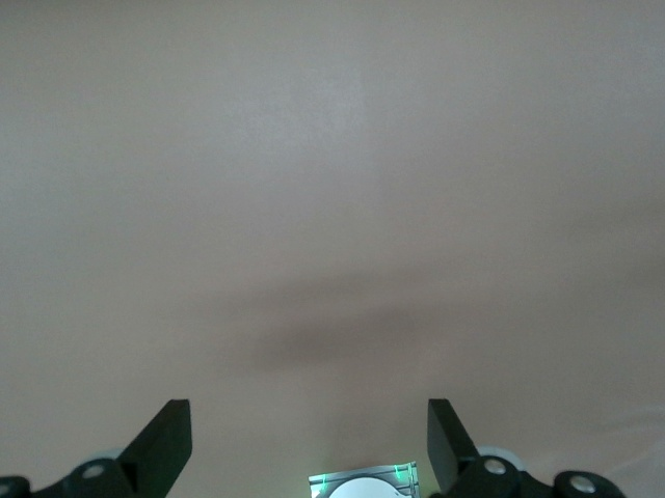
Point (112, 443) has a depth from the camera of 68.6 centimetres.
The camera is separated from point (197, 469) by 69.9 centimetres.
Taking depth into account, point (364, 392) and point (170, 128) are 52.2 centimetres apart.
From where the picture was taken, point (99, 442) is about 68.5 centimetres away.
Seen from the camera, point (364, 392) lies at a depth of 68.2 centimetres.
